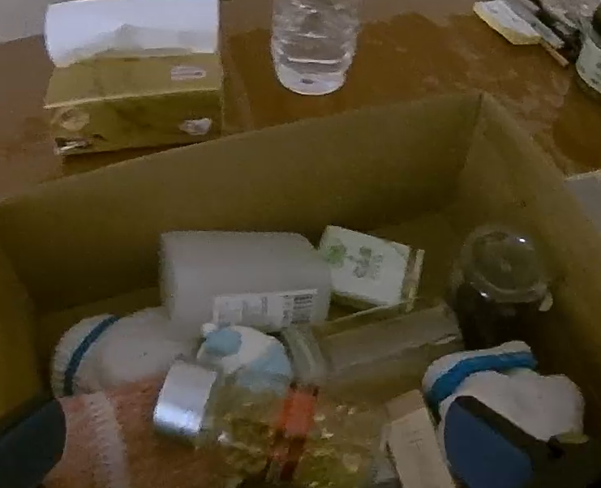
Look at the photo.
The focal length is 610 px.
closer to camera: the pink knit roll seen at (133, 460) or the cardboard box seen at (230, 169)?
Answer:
Should be the pink knit roll.
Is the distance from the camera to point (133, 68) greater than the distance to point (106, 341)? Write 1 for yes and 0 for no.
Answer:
1
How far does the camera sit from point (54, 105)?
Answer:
The camera is 15.8 in from point (54, 105).
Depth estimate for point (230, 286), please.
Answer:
The camera is 11.6 in from point (230, 286).
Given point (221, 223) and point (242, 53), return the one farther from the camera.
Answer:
Point (242, 53) is deeper.
